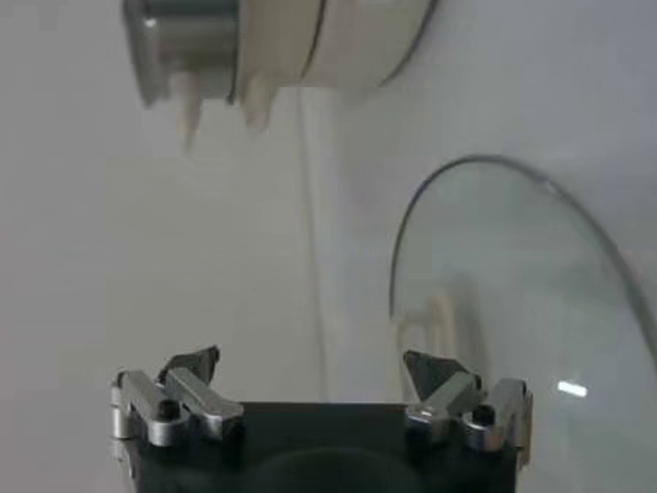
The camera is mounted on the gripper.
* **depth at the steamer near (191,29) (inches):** 12.0
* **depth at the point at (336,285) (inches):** 26.3
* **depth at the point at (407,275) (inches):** 18.0
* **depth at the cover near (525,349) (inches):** 12.4
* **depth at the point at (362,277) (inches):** 22.4
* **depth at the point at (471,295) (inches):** 14.3
